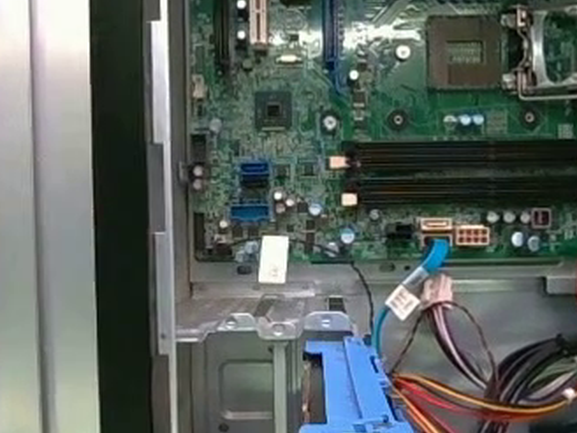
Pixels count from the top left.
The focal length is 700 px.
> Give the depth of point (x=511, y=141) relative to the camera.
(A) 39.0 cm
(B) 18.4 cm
A
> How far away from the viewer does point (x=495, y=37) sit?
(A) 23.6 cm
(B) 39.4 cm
B
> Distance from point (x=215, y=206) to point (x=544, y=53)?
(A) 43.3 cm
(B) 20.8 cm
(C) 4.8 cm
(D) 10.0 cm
B
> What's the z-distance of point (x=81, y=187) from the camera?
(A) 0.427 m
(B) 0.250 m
A
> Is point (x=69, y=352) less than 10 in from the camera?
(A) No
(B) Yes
A
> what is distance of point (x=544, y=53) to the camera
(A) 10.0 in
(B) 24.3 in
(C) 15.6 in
C
